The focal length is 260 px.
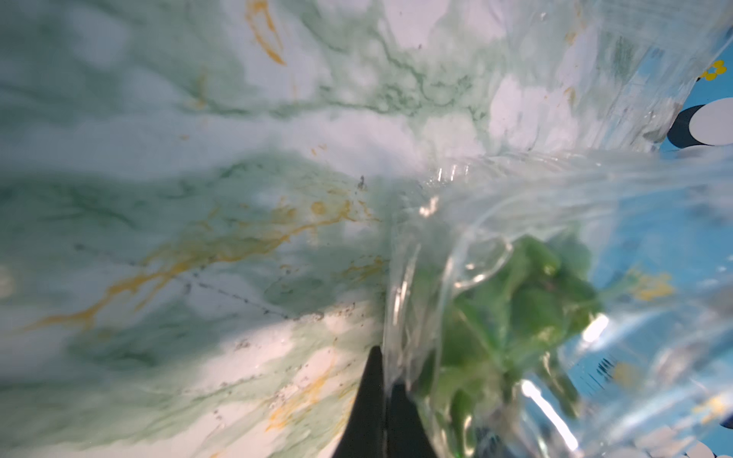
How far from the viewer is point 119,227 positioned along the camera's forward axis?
0.183 feet

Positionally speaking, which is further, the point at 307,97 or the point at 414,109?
the point at 414,109

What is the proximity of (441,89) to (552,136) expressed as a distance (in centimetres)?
11.9

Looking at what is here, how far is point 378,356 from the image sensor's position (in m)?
0.087

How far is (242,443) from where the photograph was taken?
0.102 m

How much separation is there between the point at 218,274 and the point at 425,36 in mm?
93

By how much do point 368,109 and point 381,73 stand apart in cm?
1.1

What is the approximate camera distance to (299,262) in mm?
87

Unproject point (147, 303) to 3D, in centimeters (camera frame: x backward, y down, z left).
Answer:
(-6.4, 2.0, 5.8)

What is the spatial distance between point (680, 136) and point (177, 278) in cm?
78.1

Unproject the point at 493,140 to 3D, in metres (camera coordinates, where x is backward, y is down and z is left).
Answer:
(-0.130, -0.036, -0.059)

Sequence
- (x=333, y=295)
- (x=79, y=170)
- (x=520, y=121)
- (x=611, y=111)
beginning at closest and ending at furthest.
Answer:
(x=79, y=170)
(x=333, y=295)
(x=520, y=121)
(x=611, y=111)

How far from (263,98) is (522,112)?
0.432ft

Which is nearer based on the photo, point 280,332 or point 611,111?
point 280,332

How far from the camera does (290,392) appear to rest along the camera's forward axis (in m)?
0.108

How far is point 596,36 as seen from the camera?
157 millimetres

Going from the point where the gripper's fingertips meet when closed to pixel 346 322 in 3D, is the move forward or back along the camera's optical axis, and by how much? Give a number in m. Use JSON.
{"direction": "forward", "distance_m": 0.018}

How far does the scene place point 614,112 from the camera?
232 mm

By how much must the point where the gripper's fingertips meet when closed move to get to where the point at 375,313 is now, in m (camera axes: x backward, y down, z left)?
(-0.029, -0.007, 0.000)

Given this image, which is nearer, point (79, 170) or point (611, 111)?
point (79, 170)

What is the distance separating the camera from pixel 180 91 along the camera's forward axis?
0.054 meters

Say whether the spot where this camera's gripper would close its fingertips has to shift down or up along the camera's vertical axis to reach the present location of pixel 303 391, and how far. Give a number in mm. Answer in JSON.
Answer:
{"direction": "down", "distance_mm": 22}

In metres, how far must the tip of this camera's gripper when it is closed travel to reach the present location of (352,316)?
0.024

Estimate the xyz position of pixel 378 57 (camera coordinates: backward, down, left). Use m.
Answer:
(-0.077, -0.045, -0.001)

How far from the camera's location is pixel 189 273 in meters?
0.067

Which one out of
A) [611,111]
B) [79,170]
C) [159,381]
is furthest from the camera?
[611,111]

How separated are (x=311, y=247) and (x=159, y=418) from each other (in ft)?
0.215
